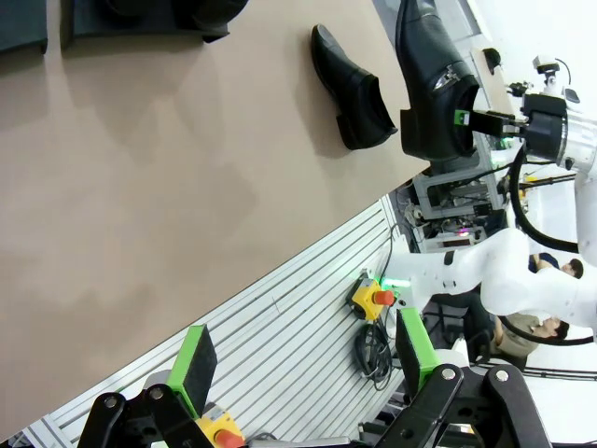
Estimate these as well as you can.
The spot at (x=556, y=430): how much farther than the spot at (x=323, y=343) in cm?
By about 96.1 cm.
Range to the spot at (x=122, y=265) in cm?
Maybe 35.0 cm.
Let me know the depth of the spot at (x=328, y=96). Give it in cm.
63.8 cm, roughly.
